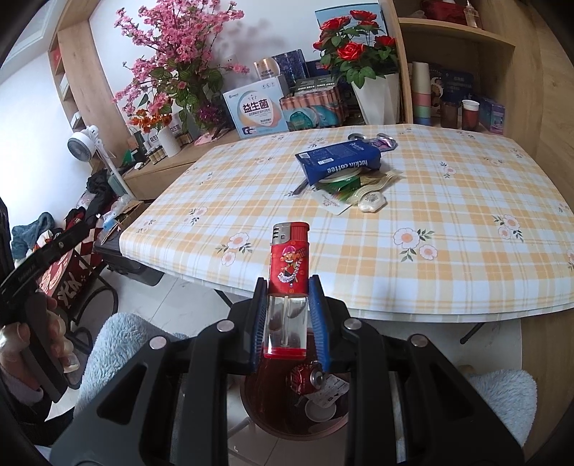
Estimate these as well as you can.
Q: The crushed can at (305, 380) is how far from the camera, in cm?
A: 51.0 centimeters.
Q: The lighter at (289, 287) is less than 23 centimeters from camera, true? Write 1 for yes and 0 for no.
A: 1
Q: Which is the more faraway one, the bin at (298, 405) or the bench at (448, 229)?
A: The bin.
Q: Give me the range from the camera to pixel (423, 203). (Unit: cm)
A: 31.8 centimeters.
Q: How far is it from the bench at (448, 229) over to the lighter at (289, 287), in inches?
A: 11.0 inches.
